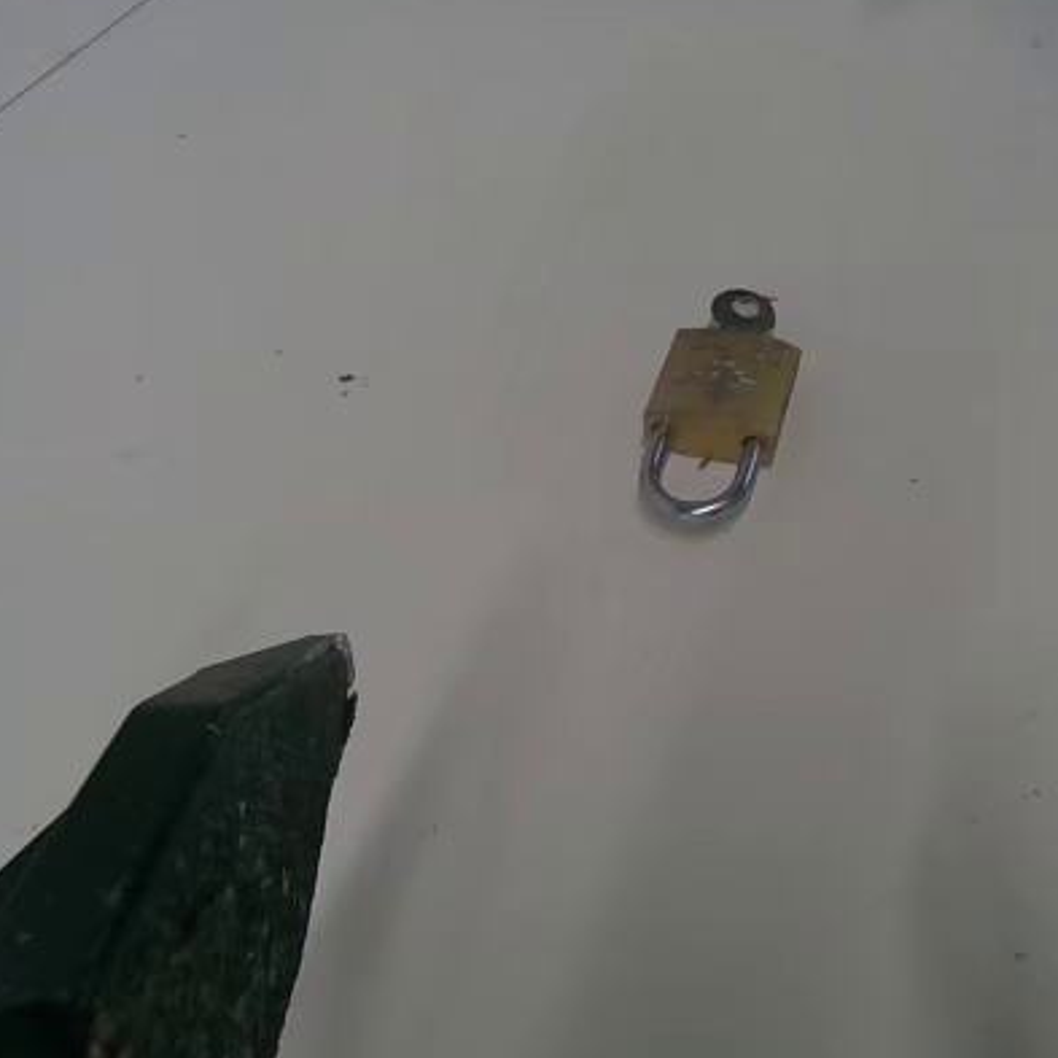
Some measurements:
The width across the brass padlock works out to one inch.
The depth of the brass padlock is seven inches.
